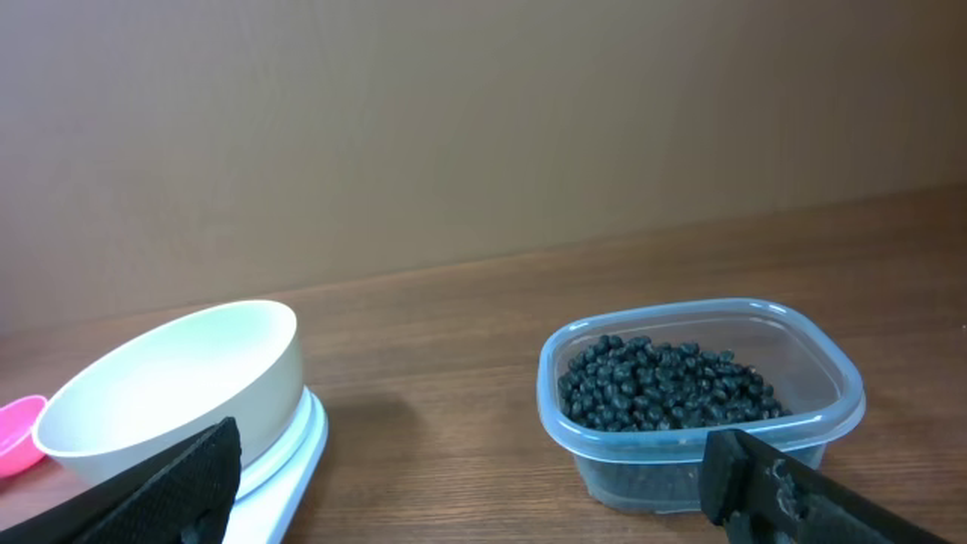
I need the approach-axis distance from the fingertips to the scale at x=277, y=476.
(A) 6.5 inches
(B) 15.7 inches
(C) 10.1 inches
(A)
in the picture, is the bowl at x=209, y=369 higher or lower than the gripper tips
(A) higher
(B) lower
(A)
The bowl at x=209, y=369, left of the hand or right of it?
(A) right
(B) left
(B)
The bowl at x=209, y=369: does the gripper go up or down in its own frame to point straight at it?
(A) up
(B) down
(B)
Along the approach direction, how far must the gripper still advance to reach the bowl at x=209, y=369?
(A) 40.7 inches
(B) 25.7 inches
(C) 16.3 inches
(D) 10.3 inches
(D)
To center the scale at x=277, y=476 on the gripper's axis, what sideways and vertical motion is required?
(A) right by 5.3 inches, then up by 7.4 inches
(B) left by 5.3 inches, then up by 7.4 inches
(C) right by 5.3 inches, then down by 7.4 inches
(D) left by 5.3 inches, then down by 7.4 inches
(D)
